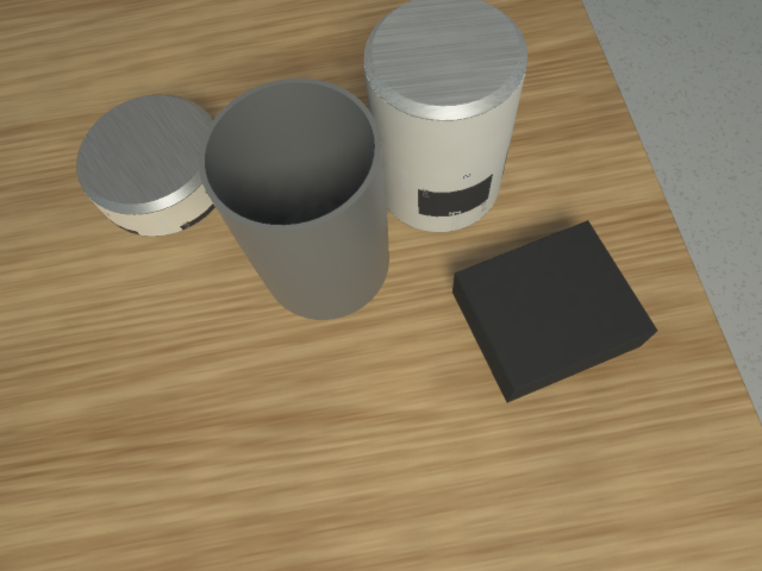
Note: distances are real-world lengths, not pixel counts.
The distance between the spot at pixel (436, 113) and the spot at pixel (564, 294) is 116 mm.
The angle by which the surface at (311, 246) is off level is 90°.
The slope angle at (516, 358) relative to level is 0°.
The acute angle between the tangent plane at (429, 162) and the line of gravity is 0°.
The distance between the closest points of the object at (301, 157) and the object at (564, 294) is 38 mm.
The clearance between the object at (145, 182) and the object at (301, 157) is 39 mm.
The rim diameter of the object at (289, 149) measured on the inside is 73 mm.
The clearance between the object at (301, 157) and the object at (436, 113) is 9 mm.
